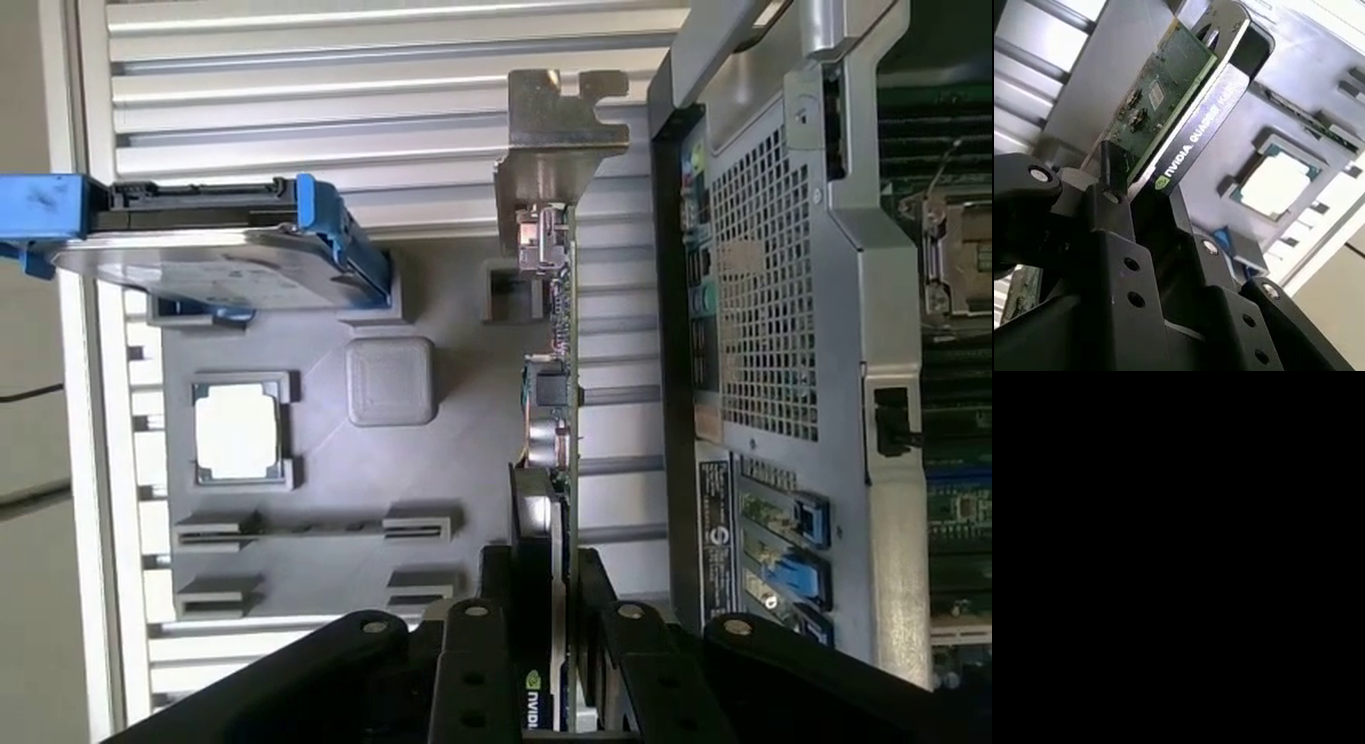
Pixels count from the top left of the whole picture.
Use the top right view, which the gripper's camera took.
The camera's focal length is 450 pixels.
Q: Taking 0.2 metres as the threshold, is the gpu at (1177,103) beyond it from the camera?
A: no
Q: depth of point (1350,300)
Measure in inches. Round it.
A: Somewhere near 66 inches.
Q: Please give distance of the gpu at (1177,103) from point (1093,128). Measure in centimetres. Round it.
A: Best guess: 21 centimetres.
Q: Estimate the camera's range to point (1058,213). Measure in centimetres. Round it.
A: That's 11 centimetres.
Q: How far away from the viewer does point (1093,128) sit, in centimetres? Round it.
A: It's 33 centimetres away.
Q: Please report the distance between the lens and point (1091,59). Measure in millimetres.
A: Somewhere near 307 millimetres.
